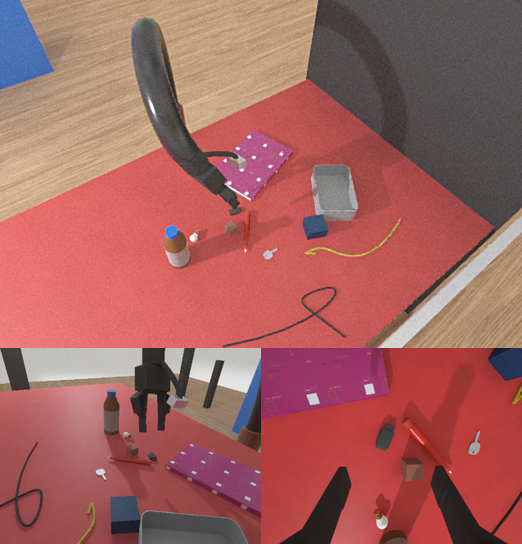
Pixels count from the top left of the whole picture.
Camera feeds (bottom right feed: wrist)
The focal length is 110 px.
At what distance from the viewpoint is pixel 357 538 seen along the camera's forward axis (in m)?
0.207

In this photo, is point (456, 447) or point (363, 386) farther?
point (456, 447)

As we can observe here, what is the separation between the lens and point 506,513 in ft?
0.920

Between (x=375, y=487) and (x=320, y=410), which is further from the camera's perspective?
(x=375, y=487)

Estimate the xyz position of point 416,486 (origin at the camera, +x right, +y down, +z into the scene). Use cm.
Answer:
(4.5, 7.3, 20.6)

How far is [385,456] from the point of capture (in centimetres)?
18.0

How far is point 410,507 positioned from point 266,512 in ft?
0.727

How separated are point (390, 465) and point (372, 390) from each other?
0.367ft

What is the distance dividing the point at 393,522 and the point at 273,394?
10.07 inches

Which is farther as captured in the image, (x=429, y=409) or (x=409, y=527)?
(x=409, y=527)

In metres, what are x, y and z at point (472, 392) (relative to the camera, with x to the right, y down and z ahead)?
(0.132, -0.087, 0.184)

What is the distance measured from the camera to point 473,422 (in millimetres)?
199

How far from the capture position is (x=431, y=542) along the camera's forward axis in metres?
0.249

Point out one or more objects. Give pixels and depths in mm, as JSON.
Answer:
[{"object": "bulb", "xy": [380, 519], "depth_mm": 188}, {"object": "key", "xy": [474, 445], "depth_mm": 207}, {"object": "plug", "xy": [385, 437], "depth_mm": 164}, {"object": "marker", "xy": [425, 442], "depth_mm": 172}, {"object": "block", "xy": [412, 469], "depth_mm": 165}]

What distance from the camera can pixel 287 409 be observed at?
0.418ft

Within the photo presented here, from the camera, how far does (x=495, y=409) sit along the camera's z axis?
0.661 ft

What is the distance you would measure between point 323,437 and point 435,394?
0.172 metres

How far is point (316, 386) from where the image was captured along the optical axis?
0.128 metres
